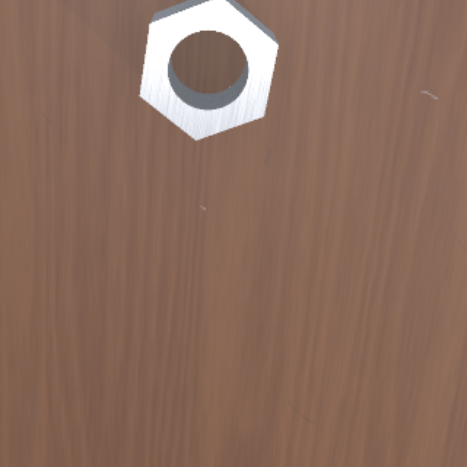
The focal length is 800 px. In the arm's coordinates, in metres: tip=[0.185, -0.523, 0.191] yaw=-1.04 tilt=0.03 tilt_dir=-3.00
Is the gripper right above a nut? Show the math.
Nut: pixel (225, 102)
Going straight down, the gripper lands at: (188, 83)
Error right in the image ≈ 0.012 m
Error up in the image ≈ -0.003 m
Image right, in the arm's axes = (cos(yaw), sin(yaw)) = (cos(-1.04), sin(-1.04)) = (0.506, -0.862)
Image up, in the arm's axes = (-sin(yaw), cos(yaw)) = (0.862, 0.506)
Move = error right × image right + error up × image up = 0.012 × (0.506, -0.862) + (-0.003) × (0.862, 0.506) = (0.003, -0.012) m
Target = tip + move = (0.185, -0.523) + (0.003, -0.012) = (0.188, -0.535) m
Length of the move = √(0.003² + (-0.012)²) = 0.012 m
Lined up (within 0.02 m)? 0.012 < 0.02, so yes
